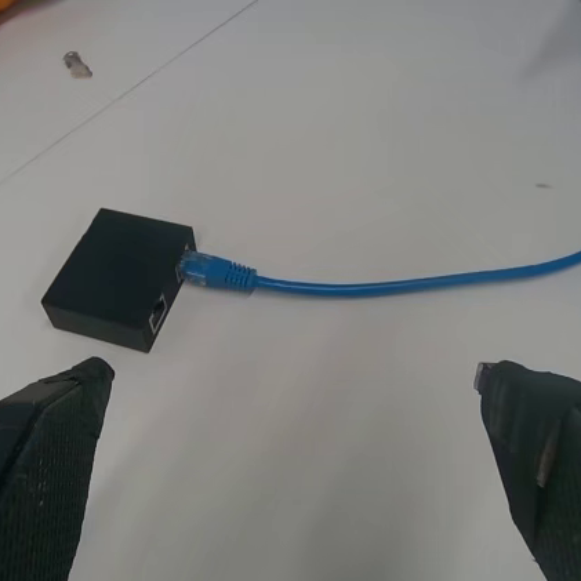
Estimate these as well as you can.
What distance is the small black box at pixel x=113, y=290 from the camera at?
The small black box at pixel x=113, y=290 has a depth from the camera of 0.207 meters.
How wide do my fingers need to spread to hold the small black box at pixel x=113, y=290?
Edge to edge, the small black box at pixel x=113, y=290 spans 0.046 meters.
